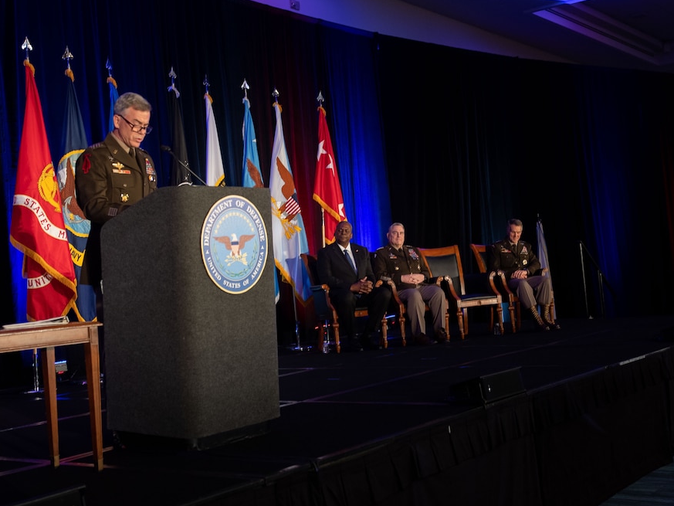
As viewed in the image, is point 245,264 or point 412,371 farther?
point 412,371

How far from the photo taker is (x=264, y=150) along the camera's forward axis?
7.09 meters

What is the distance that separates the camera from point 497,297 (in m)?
6.69

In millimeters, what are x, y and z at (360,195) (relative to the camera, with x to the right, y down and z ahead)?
(239, -591, 8031)

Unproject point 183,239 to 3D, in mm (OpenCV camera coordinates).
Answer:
(-411, -37, 2062)

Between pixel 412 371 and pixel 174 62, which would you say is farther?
pixel 174 62

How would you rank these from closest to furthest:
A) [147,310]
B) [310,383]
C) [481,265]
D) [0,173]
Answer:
[147,310] → [310,383] → [0,173] → [481,265]

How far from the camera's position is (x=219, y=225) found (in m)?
2.15

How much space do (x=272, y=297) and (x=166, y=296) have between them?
366mm

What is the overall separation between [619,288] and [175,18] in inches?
284

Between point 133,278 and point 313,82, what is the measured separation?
5774mm

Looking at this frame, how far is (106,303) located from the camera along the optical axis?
7.53 feet

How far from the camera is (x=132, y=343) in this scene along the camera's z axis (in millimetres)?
2212

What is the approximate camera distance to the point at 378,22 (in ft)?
28.5

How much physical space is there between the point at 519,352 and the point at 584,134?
6.81m

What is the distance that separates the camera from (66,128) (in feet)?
17.5

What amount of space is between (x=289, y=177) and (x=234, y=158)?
1.77ft

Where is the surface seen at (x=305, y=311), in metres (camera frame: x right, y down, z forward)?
(-0.29, 0.53, 6.97)

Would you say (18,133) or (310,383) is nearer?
(310,383)

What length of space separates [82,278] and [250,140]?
420 centimetres

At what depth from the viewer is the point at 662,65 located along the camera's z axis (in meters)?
11.4

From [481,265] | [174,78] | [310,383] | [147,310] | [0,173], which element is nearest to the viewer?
[147,310]

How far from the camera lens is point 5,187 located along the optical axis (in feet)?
16.7
